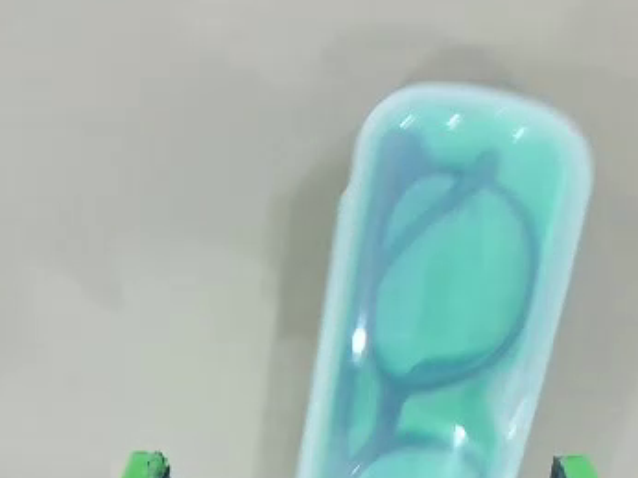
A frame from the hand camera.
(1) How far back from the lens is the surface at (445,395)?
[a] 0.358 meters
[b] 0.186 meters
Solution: b
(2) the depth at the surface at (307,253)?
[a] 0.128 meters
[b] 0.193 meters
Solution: b
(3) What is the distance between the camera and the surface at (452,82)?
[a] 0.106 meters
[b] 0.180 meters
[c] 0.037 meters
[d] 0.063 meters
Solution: b
